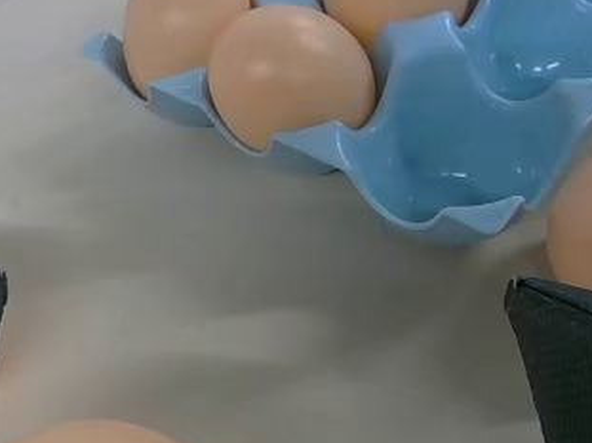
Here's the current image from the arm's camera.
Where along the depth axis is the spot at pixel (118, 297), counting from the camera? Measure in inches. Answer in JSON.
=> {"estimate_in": 7.6}
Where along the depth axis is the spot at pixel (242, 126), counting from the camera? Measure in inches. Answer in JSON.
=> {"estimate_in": 7.4}
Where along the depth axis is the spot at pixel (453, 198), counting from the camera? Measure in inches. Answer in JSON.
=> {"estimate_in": 7.5}
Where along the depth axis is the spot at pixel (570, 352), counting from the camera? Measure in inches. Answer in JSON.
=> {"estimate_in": 3.5}
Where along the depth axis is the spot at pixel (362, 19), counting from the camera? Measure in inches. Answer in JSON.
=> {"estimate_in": 8.0}
